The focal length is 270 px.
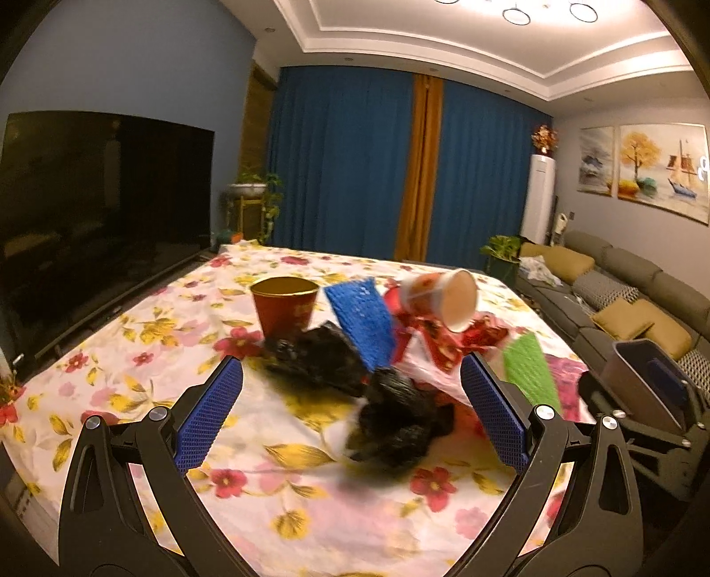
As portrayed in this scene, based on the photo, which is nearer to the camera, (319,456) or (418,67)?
(319,456)

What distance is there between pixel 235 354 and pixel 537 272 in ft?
7.965

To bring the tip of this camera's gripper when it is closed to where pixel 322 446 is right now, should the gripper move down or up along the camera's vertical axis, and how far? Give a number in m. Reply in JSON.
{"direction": "down", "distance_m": 0.106}

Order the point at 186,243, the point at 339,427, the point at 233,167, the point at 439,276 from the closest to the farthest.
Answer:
1. the point at 339,427
2. the point at 439,276
3. the point at 186,243
4. the point at 233,167

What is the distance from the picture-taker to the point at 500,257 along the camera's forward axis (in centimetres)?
124.7

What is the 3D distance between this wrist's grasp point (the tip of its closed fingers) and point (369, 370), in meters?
0.136

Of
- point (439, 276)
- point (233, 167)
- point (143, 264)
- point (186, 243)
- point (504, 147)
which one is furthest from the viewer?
point (504, 147)

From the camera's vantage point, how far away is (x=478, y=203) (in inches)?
116.40

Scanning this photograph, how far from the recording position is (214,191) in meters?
1.884

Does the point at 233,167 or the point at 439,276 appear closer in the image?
the point at 439,276

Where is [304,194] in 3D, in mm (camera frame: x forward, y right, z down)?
(3084, -569, -1061)

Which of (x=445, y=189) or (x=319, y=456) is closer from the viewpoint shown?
(x=319, y=456)

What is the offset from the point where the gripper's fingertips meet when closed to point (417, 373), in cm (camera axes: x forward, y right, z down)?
(6.2, 5.0, 3.4)

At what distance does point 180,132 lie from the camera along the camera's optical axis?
1.082 metres

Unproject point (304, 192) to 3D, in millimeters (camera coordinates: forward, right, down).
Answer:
(3076, -568, -1081)

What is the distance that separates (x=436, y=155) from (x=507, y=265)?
2.146m

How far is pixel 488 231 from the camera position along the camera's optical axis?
3044 mm

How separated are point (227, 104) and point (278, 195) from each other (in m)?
0.960

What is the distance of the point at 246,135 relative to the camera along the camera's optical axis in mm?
2335

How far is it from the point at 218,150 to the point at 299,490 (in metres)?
2.294

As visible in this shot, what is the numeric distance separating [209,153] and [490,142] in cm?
304.9

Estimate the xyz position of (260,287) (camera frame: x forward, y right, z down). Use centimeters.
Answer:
(32.1, -11.3, 0.6)

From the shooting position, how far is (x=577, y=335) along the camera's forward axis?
1236 millimetres

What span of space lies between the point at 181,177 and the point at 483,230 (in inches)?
125.52

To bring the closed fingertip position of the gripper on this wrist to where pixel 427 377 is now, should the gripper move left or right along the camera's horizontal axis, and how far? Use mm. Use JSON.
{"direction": "right", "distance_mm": 57}

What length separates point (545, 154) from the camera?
246.7cm

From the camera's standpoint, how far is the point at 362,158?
2.913 metres
